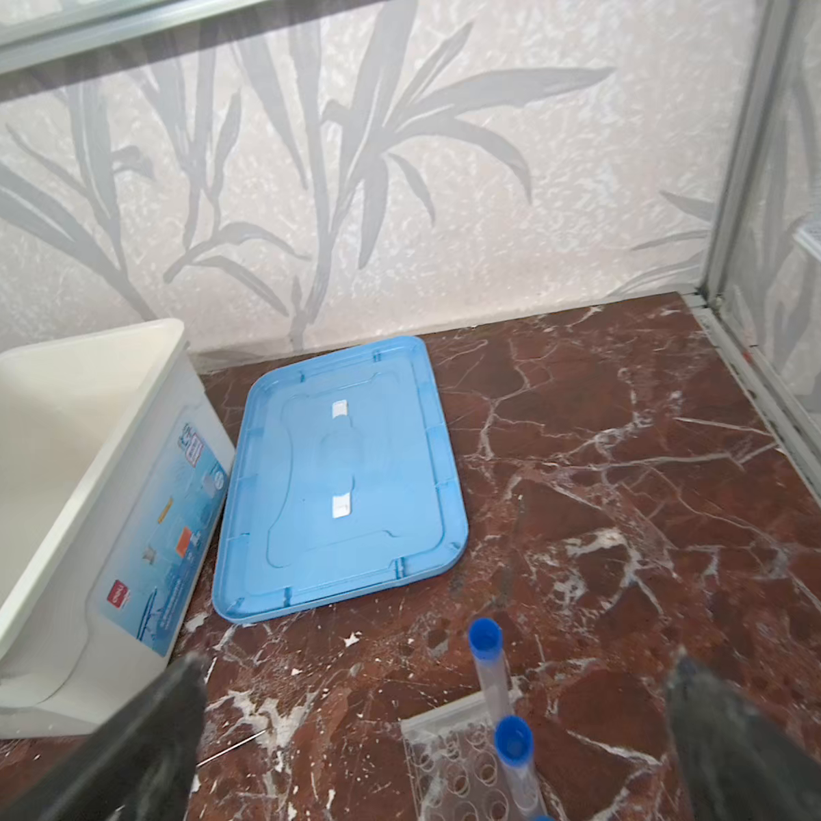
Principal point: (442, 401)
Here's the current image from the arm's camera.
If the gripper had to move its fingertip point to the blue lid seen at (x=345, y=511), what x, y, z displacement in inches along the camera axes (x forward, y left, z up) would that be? (15.0, 3.4, -1.7)
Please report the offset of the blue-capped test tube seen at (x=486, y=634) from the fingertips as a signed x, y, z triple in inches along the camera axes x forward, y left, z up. (5.0, -1.1, -1.9)
